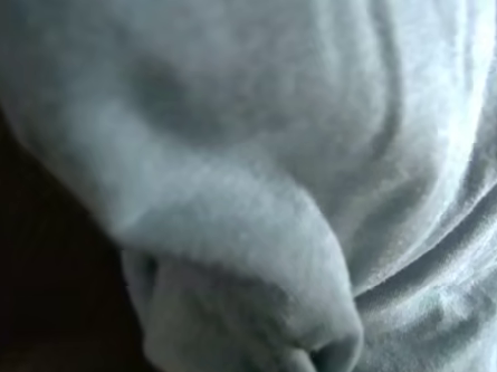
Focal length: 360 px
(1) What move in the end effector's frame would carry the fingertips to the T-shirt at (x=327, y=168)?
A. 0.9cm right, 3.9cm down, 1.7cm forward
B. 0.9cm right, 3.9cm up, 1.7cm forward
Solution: B. 0.9cm right, 3.9cm up, 1.7cm forward
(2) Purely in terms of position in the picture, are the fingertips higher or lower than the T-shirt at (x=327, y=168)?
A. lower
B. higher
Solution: A. lower
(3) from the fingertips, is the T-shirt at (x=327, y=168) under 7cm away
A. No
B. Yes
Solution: B. Yes
